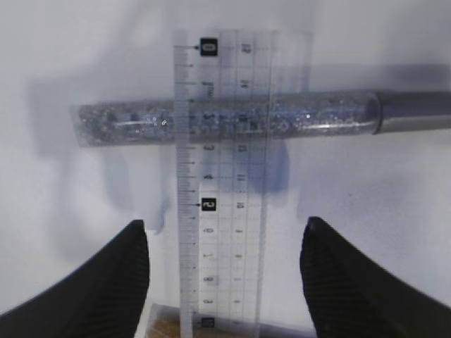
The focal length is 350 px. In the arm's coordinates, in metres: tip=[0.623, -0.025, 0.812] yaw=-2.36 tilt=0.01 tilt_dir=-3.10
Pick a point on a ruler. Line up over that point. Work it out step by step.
Ruler: at (225, 182)
Going straight down, the gripper lands at: (223, 228)
Gap right in the picture ≈ 0.000 m
Gap up in the picture ≈ 0.017 m
Picture right, in the arm's axes = (cos(yaw), sin(yaw)) = (cos(-2.36), sin(-2.36)) = (-0.710, -0.704)
Picture up, in the arm's axes = (-sin(yaw), cos(yaw)) = (0.704, -0.710)
Move = gap right × picture right + gap up × picture up = 0.000 × (-0.710, -0.704) + 0.017 × (0.704, -0.710) = (0.012, -0.012) m
New position = tip + move = (0.623, -0.025) + (0.012, -0.012) = (0.635, -0.037) m
Length of the move = √(0.012² + (-0.012)²) = 0.017 m
Lined up before the move (within 0.02 m)? 0.017 < 0.02, so yes
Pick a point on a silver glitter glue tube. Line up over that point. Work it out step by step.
Silver glitter glue tube: at (239, 118)
Going straight down, the gripper lands at: (223, 228)
Gap right in the picture ≈ 0.005 m
Gap up in the picture ≈ 0.039 m
Picture right, in the arm's axes = (cos(yaw), sin(yaw)) = (cos(-2.36), sin(-2.36)) = (-0.710, -0.704)
Picture up, in the arm's axes = (-sin(yaw), cos(yaw)) = (0.704, -0.710)
Move = gap right × picture right + gap up × picture up = 0.005 × (-0.710, -0.704) + 0.039 × (0.704, -0.710) = (0.024, -0.031) m
New position = tip + move = (0.623, -0.025) + (0.024, -0.031) = (0.647, -0.056) m
Length of the move = √(0.024² + (-0.031)²) = 0.039 m
Lined up before the move (within 0.02 m)? 0.039 ≥ 0.02, so no
